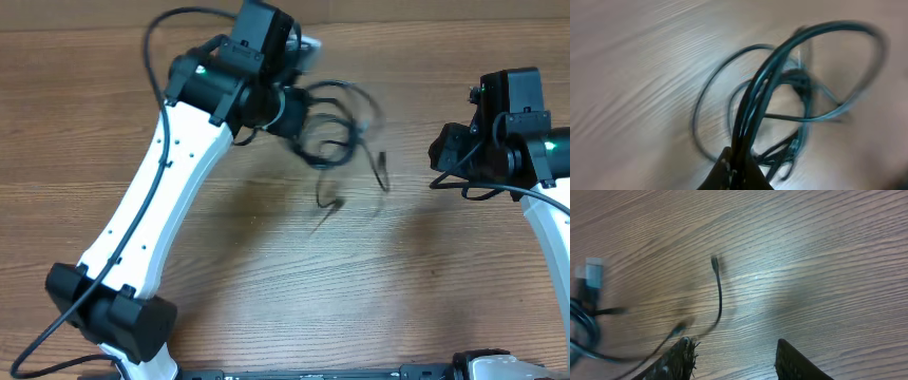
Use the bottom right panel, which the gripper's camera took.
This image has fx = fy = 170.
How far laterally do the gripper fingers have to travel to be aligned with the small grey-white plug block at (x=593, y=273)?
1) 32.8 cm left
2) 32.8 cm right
1
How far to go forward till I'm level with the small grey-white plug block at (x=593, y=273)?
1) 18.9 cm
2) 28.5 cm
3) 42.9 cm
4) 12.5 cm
2
